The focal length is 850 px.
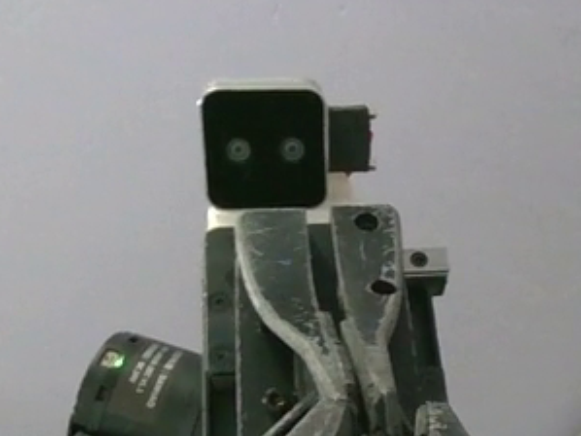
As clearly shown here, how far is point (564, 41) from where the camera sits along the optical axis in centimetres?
71.3

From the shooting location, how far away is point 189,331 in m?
0.754

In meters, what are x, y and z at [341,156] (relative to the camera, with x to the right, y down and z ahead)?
(0.019, -0.021, 0.298)

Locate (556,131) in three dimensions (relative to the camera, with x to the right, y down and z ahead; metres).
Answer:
(0.235, -0.076, 0.728)

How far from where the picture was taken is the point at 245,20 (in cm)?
70.3

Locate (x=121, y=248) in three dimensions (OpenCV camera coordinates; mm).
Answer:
(-138, 27, 738)

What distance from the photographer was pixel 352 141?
0.976 feet

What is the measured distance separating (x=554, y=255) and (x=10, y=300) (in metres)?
0.475

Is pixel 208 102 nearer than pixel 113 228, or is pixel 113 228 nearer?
pixel 208 102

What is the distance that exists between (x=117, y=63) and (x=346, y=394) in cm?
57.9

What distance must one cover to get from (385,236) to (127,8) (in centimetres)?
49.6

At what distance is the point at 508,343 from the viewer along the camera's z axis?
766mm

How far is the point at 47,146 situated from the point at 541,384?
48.4 centimetres

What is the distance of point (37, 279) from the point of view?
2.434ft

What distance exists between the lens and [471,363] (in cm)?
76.9

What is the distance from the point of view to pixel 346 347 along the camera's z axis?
194 mm

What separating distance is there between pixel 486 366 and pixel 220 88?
0.555 meters

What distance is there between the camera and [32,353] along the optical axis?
2.475 ft

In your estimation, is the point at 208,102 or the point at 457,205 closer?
the point at 208,102

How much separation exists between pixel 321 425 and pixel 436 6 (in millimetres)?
623
